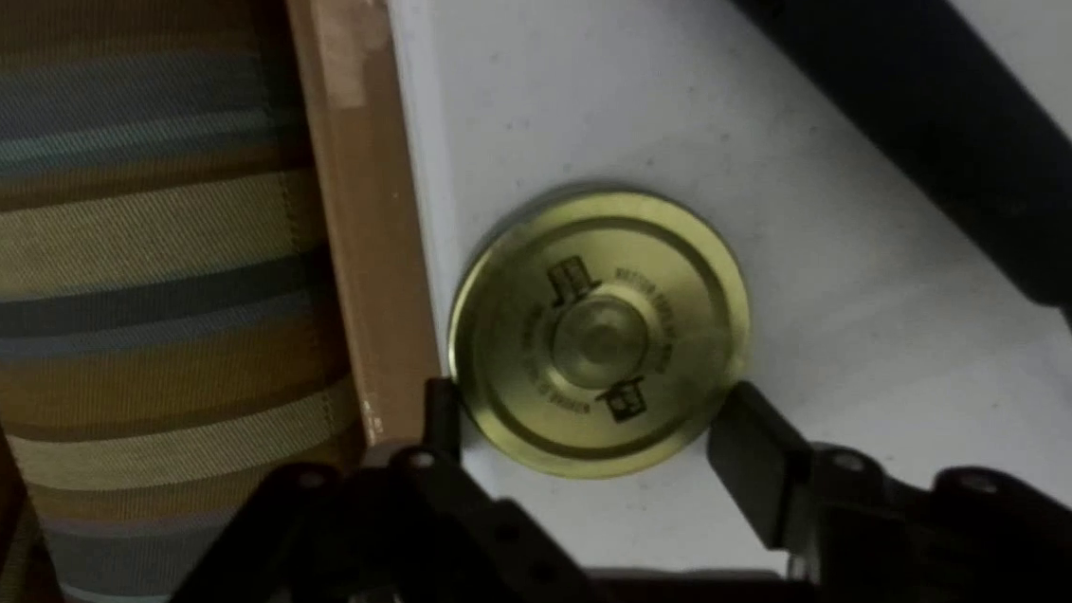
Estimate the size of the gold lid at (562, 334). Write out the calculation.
Physical size: about 6.6 cm
Edges: (449, 334), (748, 334)
Size in pixels = 748 - 449 = 299 px
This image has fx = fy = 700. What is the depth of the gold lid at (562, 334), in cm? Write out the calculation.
Distance from the camera = focal length * physical size / size in pixels = 700 * 6.6 / 299 = 15.5 cm
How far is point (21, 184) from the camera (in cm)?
19.0
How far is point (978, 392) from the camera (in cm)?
16.9
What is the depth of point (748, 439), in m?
0.146
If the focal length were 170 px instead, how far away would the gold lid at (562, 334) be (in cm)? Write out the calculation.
Distance from the camera = focal length * physical size / size in pixels = 170 * 6.6 / 299 = 3.8 cm
